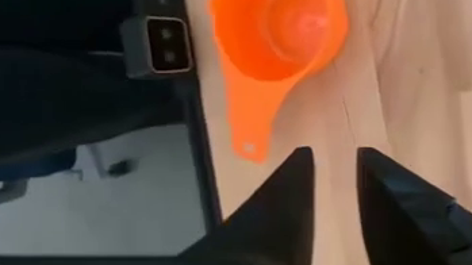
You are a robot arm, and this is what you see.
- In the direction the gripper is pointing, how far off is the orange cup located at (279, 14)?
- 225 mm or so.
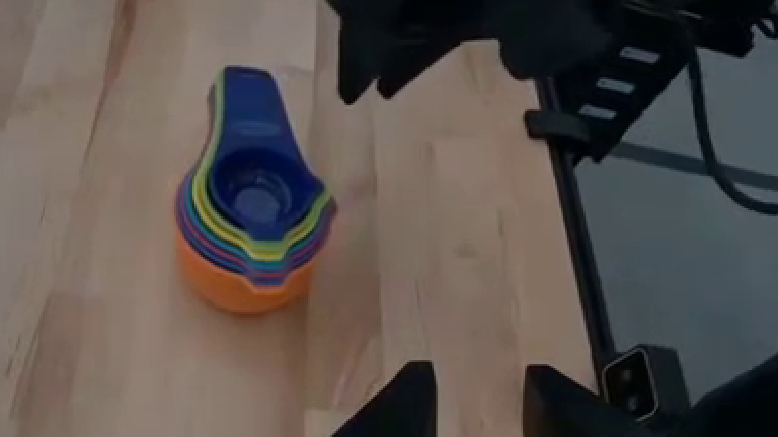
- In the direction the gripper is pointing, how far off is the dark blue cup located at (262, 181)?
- 257 mm or so.
